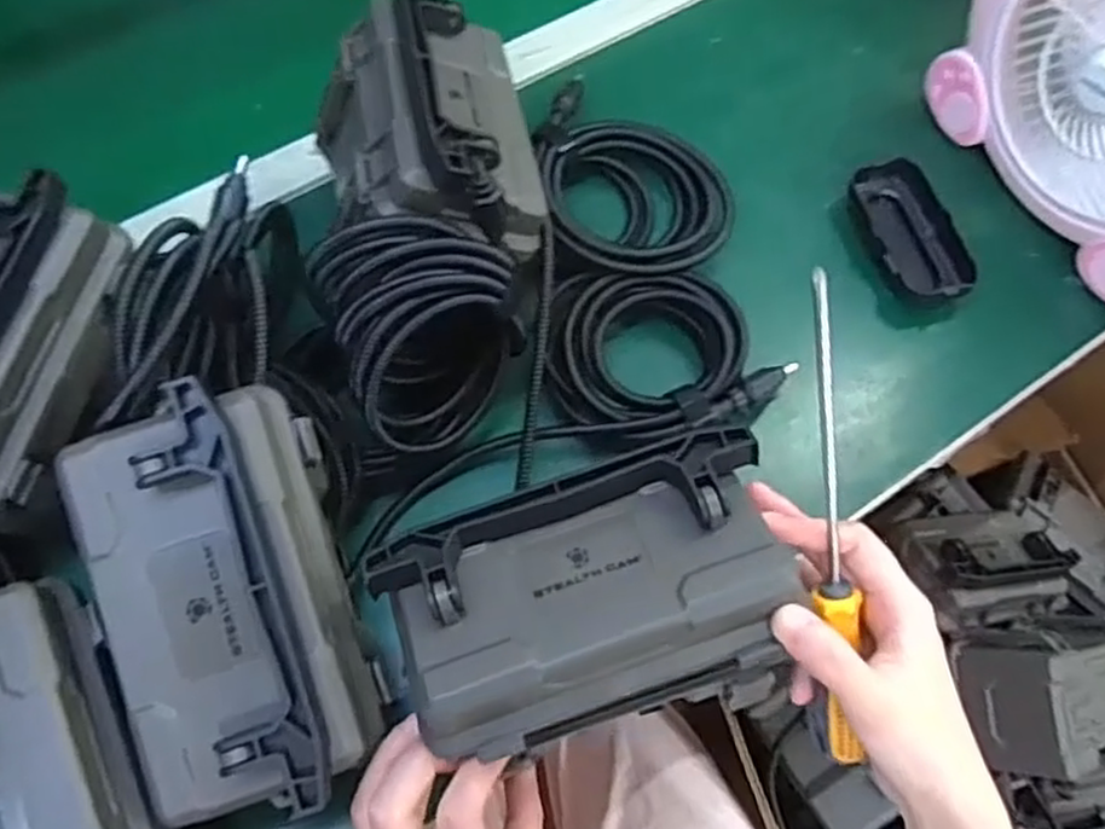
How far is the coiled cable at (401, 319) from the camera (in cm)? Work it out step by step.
Opposite edges: (412, 215), (412, 454)
Real span ≈ 13.4 cm
Span in pixels = 454 - 215 = 239 px
Focal length ≈ 880 px
Depth = focal length * real span / span in pixels = 880 * 13.4 / 239 = 49.3 cm
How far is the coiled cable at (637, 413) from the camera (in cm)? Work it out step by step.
Opposite edges: (546, 364), (797, 364)
Real span ≈ 15.7 cm
Span in pixels = 797 - 546 = 251 px
Depth = focal length * real span / span in pixels = 880 * 15.7 / 251 = 55.0 cm
